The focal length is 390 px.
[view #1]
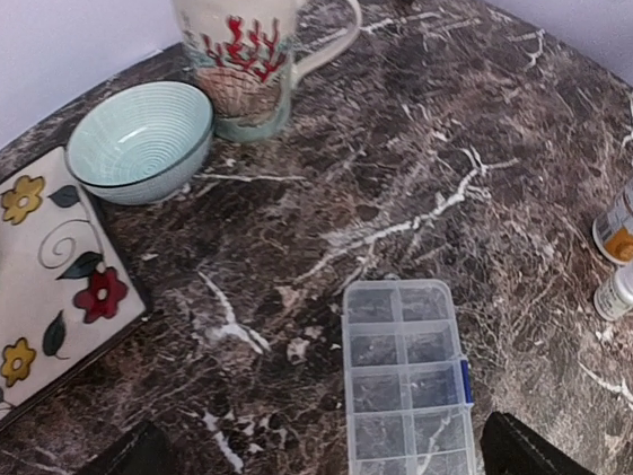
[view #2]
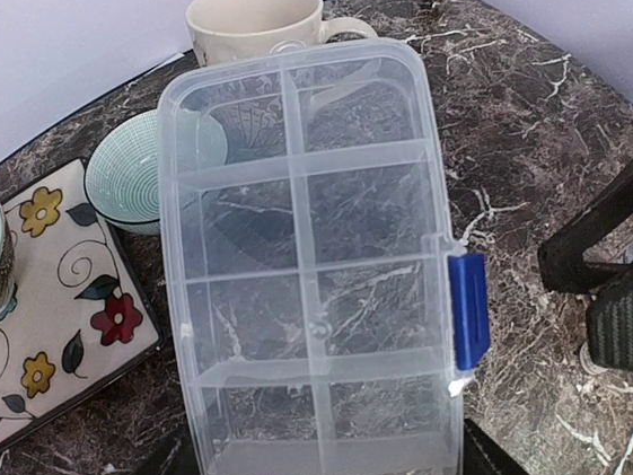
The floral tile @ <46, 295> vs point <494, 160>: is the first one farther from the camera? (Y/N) N
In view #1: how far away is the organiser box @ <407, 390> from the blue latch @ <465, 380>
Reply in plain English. The vector from the blue latch @ <465, 380> to the organiser box @ <407, 390> has a length of 35 millimeters.
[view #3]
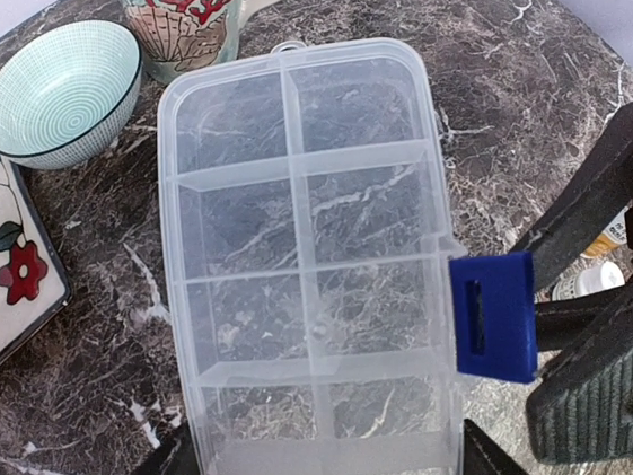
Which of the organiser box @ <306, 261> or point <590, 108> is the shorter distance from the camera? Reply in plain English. Depth-wise, of the organiser box @ <306, 261> and point <590, 108>, the nearer is the organiser box @ <306, 261>.
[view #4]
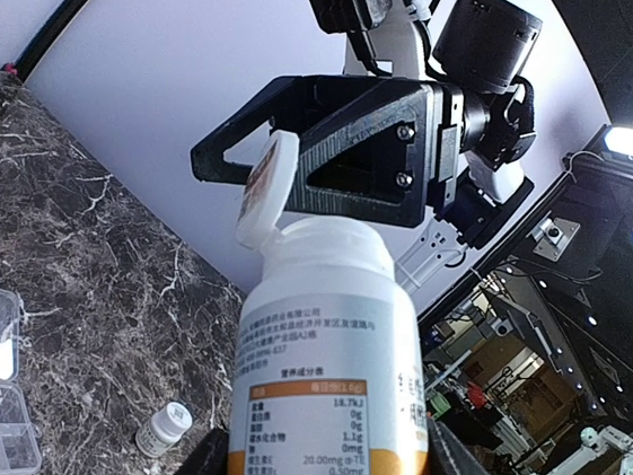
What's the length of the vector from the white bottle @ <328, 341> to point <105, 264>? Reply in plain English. The distance of the white bottle @ <328, 341> from point <105, 264> is about 428 millimeters.
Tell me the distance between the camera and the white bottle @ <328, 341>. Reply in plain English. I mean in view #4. The white bottle @ <328, 341> lies at roughly 78 millimeters from the camera.
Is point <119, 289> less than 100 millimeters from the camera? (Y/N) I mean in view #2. N
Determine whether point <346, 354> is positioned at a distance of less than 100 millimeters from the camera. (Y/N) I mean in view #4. Y
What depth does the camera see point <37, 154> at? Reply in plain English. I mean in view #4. In camera coordinates, point <37, 154> has a depth of 440 millimeters.
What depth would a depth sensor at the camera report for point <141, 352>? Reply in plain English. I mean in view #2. Point <141, 352> is at a depth of 228 millimeters.
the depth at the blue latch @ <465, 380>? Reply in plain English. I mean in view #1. The blue latch @ <465, 380> is at a depth of 206 millimeters.
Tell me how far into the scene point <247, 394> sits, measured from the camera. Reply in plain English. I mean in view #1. The estimated depth of point <247, 394> from the camera is 206 millimeters.
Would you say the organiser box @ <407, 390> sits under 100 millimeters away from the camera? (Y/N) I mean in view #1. N
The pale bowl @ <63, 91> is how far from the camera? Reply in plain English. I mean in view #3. The range from the camera to the pale bowl @ <63, 91> is 220 millimeters.
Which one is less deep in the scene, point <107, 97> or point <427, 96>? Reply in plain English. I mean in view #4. From the camera's viewpoint, the closer of point <107, 97> and point <427, 96> is point <427, 96>.
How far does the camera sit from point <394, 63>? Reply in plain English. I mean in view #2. In camera coordinates, point <394, 63> has a depth of 81 millimeters.
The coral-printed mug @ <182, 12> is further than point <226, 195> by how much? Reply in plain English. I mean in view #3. From the camera, the coral-printed mug @ <182, 12> is more distant than point <226, 195> by 98 millimeters.
